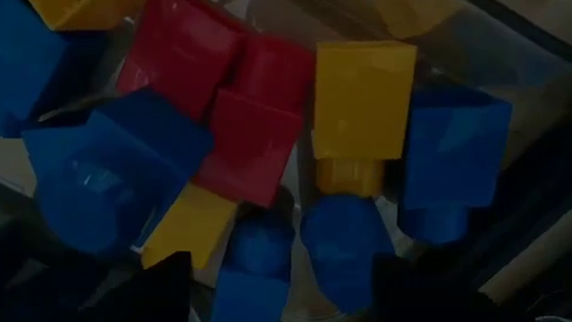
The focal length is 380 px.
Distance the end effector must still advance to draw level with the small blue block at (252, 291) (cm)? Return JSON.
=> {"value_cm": 5.0}
